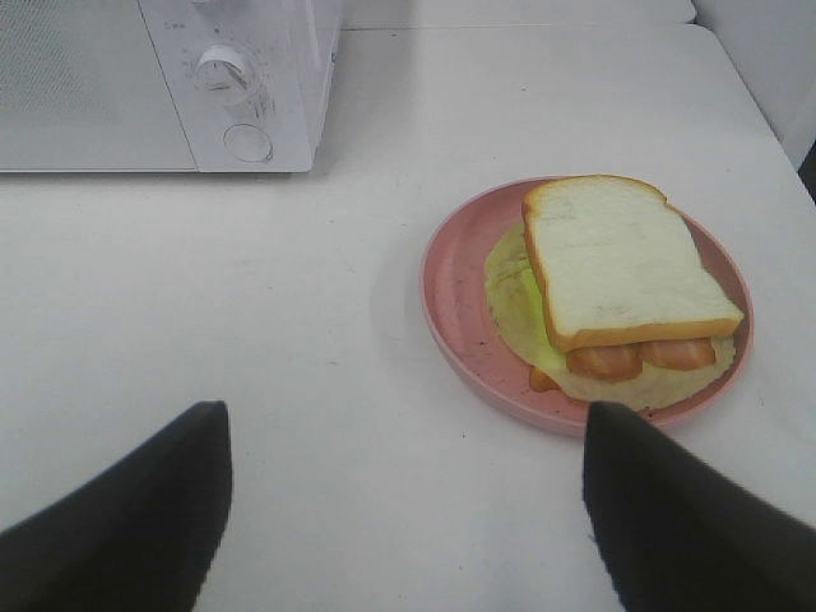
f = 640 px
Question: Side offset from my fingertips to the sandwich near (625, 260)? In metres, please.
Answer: right by 0.142m

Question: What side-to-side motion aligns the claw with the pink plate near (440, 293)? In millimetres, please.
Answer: right by 29mm

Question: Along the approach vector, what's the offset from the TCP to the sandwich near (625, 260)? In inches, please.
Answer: approx. 10.8in

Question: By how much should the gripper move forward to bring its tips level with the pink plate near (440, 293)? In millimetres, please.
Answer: approx. 307mm

